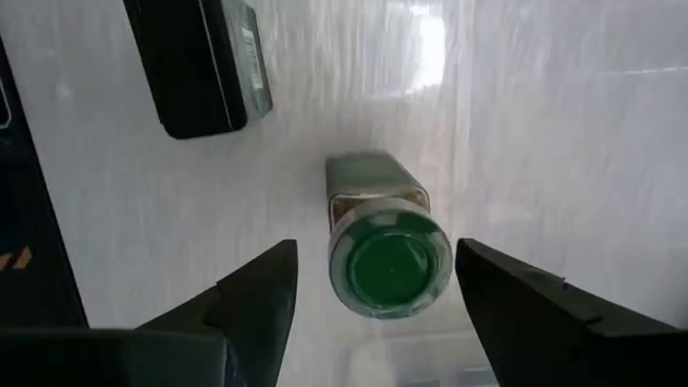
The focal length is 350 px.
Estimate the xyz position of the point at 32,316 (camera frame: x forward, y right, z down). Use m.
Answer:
(0.236, -0.211, 0.083)

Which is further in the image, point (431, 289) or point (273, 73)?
point (273, 73)

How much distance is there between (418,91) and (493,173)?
0.07 m

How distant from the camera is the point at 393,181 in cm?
15.2

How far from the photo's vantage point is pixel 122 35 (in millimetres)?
185

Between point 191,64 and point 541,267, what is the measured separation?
10.07 inches

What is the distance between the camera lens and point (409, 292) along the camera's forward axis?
109 mm

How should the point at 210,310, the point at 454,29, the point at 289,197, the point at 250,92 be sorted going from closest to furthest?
the point at 210,310, the point at 250,92, the point at 454,29, the point at 289,197

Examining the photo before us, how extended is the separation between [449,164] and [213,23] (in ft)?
0.51

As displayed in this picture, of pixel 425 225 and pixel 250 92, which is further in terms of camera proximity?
pixel 250 92

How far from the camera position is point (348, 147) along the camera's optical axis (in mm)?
213

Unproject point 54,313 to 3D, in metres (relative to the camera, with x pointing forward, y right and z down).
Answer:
(0.237, -0.196, 0.081)

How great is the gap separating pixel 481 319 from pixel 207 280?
0.20m

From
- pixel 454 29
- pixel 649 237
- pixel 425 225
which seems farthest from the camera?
pixel 649 237

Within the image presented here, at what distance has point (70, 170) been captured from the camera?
20.7 cm

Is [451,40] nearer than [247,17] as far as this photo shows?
No

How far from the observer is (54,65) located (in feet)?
0.62

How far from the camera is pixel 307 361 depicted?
0.27m

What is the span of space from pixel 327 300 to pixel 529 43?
20.5 cm

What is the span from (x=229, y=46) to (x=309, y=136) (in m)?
0.09

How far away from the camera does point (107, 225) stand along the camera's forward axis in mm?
219

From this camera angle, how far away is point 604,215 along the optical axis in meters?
0.24

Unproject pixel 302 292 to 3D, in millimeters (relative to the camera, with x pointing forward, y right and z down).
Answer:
(245, -29, 69)
